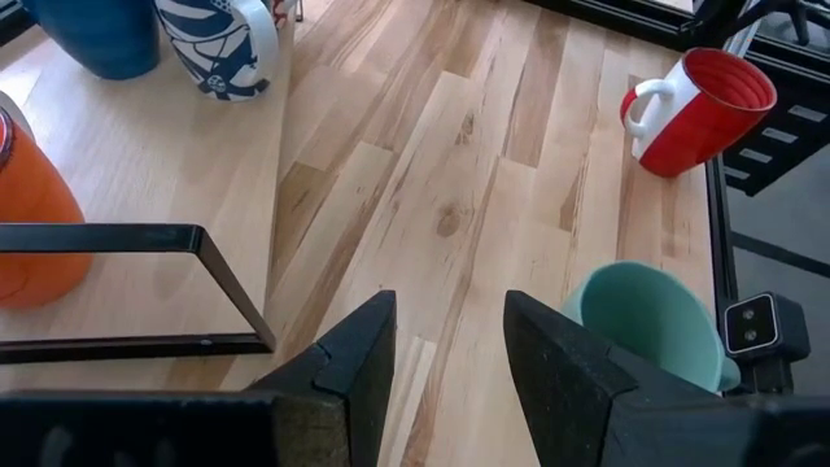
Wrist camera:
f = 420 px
Q: Pulled directly away from the camera, would the handle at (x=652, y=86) lead the way ahead of the orange mug at (x=39, y=274)?
A: Yes
Q: Drawing a vertical line through the orange mug at (x=39, y=274), how many of the handle and the orange mug at (x=39, y=274) lie strictly to its right in the picture: one or none?
A: One
Q: If a sheet slid horizontally across the camera's lens and covered the orange mug at (x=39, y=274) before the handle, which side did it come in from, left or right?
A: Left
Q: Which way should a virtual pan shift the view, left or right, so that the red mug at (x=687, y=110) drifts toward the edge?
A: Left
Q: In a horizontally flipped, selfie-style version of this photo, is the green mug at (x=632, y=304) on the right or left?
A: Left
